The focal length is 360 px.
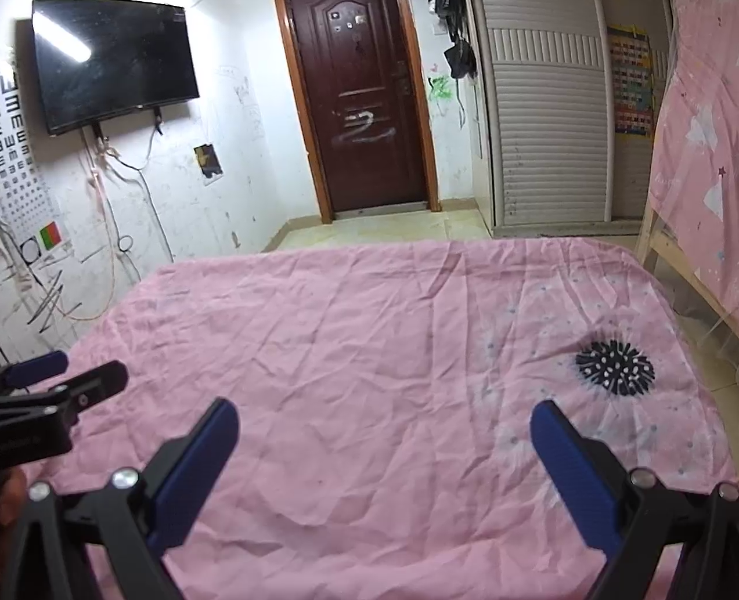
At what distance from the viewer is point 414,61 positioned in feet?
6.565

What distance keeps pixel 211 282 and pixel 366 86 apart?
94.62 inches

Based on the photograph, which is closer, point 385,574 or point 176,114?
point 385,574

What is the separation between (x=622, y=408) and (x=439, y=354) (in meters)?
0.115

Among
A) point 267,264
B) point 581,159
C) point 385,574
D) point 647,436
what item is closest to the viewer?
point 385,574

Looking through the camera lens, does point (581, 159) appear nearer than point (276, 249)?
Yes

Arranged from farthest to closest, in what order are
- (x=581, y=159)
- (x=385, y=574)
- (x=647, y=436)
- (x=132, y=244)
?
(x=581, y=159)
(x=132, y=244)
(x=647, y=436)
(x=385, y=574)

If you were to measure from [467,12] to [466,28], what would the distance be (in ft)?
0.344

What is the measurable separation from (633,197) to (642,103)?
61.5 cm

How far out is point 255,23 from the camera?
1896mm

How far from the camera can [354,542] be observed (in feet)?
0.408

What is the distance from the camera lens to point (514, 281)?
26.3 cm

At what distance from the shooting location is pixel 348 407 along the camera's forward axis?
0.194 metres

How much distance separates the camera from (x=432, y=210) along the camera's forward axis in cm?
256.8

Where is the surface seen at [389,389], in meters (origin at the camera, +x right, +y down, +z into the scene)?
(0.011, 0.051, 0.200)

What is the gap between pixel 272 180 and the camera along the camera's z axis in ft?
8.266

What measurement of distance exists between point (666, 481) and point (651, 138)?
236.1cm

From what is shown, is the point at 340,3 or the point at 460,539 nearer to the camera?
the point at 460,539

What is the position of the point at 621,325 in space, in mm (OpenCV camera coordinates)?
(169, 16, 197)

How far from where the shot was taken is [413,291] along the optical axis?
0.910 ft

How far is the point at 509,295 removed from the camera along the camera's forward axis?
0.251 meters

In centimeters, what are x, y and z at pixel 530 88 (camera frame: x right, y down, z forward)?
(83.1, -111.7, 149.6)

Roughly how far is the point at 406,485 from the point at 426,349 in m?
0.094
